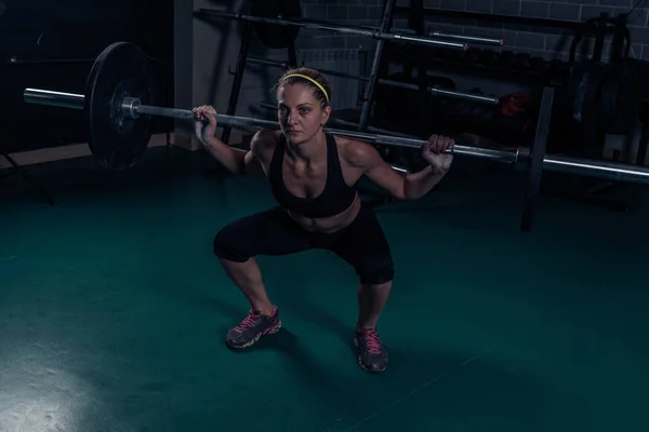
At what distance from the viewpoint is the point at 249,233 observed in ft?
6.82

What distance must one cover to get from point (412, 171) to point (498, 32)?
1.66m

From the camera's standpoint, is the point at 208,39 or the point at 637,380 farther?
the point at 208,39

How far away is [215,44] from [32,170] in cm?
131

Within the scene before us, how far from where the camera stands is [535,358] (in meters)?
2.18

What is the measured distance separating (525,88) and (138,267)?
10.3 feet

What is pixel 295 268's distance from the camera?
9.13ft

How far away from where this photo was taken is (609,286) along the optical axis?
2.73 meters

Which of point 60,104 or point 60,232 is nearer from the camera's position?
point 60,104

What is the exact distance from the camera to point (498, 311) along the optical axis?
2482 millimetres

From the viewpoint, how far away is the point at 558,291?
268cm

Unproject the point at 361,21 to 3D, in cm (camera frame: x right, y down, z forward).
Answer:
(27, -143, 534)

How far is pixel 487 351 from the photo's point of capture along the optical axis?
2.21m

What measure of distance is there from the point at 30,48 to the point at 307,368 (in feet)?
8.43

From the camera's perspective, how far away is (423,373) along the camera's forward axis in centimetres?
206

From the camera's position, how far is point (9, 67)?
369cm

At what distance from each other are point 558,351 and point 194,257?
139 centimetres

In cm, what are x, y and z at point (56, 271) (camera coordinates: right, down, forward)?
(-97, 20, 263)

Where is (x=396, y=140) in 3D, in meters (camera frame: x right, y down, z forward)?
(0.18, -0.19, 1.86)

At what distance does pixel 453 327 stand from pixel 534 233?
1.12 m

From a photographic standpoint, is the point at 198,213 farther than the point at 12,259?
Yes

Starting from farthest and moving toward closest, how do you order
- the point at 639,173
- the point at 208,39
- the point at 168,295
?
the point at 208,39 > the point at 168,295 > the point at 639,173

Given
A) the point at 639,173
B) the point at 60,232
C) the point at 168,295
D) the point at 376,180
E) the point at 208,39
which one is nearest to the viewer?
the point at 639,173
